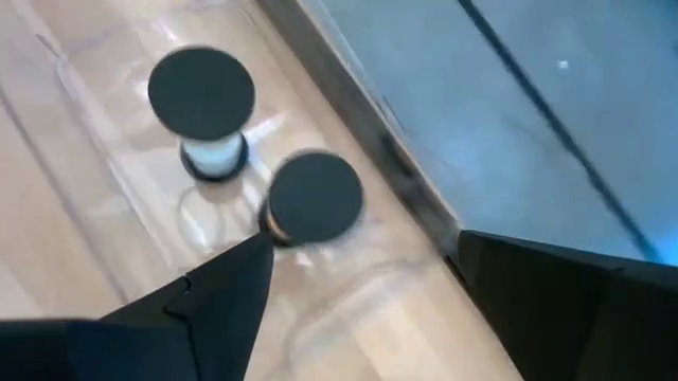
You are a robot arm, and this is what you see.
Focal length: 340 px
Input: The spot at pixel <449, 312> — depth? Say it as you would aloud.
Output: Twenty-eight centimetres
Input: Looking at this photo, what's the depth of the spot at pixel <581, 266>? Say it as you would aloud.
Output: Seven centimetres
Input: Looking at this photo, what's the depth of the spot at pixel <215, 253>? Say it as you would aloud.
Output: Twenty-four centimetres
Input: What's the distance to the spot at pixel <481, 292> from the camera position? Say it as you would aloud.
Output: Nine centimetres
